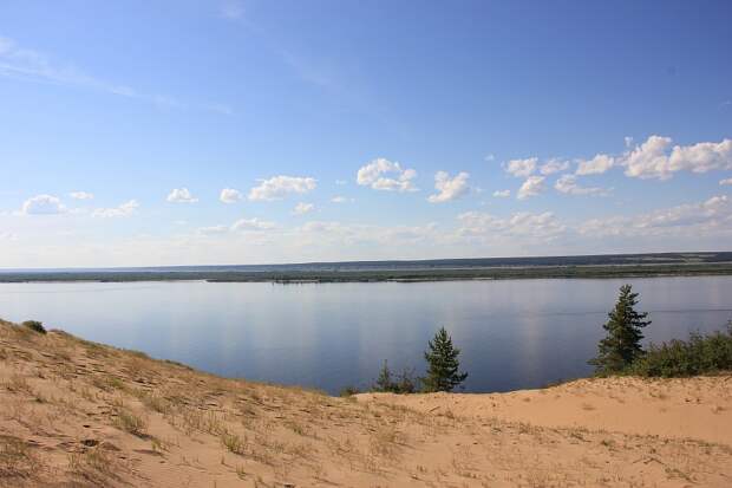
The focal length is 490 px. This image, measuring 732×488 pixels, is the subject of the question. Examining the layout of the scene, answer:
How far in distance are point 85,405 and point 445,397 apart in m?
15.5

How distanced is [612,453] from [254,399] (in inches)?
360

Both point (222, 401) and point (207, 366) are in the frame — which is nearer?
point (222, 401)

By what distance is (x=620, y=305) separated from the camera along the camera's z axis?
35469mm

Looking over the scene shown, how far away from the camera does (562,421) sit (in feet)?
56.0

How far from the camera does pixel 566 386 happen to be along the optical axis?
20578mm

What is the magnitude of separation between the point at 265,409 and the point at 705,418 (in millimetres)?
13414

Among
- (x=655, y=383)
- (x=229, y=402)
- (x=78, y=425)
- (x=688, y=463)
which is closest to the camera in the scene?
(x=78, y=425)

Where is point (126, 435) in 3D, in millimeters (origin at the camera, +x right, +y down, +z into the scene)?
(-3839, 3071, 7941)

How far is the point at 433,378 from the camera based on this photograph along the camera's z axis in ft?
108

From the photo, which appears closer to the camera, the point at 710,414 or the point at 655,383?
the point at 710,414

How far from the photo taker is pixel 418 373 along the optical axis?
132 ft

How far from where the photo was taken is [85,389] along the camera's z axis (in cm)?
1035

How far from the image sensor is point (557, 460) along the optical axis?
10336 millimetres

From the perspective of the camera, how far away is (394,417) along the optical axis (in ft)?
45.9

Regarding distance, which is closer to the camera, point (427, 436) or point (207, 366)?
point (427, 436)

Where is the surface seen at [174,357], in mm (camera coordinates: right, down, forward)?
(-18014, 10642, 46438)

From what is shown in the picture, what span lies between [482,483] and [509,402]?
12.2m

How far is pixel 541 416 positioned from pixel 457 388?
2119 cm

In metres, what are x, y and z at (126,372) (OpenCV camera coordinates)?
(-6.78, 3.65, 14.03)

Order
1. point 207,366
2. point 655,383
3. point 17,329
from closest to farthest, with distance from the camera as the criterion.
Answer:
1. point 17,329
2. point 655,383
3. point 207,366

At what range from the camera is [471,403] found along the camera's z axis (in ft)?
66.4

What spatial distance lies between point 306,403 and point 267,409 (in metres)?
2.19
